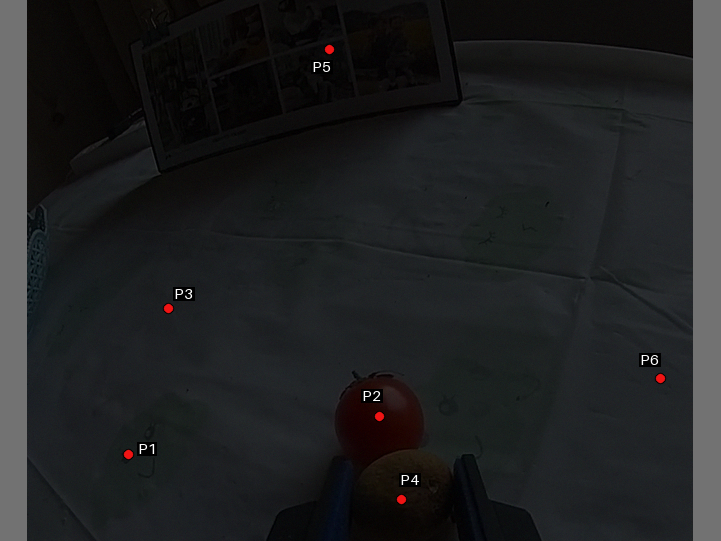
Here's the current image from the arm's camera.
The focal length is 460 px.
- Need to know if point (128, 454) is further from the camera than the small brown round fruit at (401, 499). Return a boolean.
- True
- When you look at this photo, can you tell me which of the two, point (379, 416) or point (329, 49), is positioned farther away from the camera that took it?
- Point (329, 49).
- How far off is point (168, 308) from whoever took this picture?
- Approximately 0.236 metres.
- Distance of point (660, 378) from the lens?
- Approximately 0.125 metres.
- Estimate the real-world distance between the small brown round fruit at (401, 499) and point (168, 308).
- Approximately 0.179 metres.
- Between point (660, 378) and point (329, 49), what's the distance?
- Approximately 0.339 metres.
